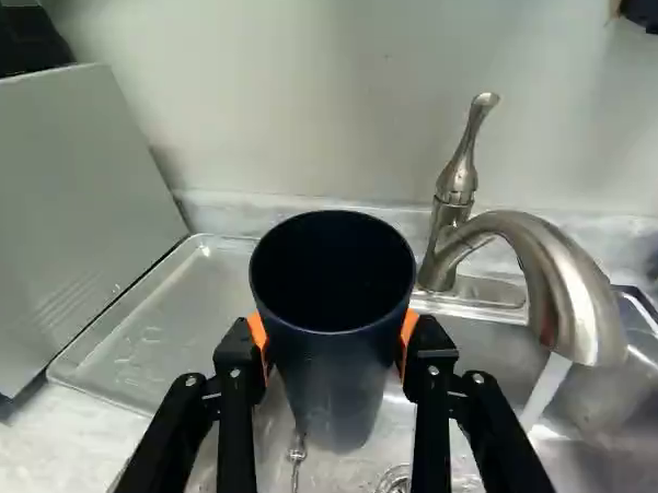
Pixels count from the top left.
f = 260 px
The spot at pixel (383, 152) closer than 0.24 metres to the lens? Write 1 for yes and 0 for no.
0
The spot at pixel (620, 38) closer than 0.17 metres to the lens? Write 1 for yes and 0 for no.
0
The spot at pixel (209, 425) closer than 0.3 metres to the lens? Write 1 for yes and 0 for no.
1
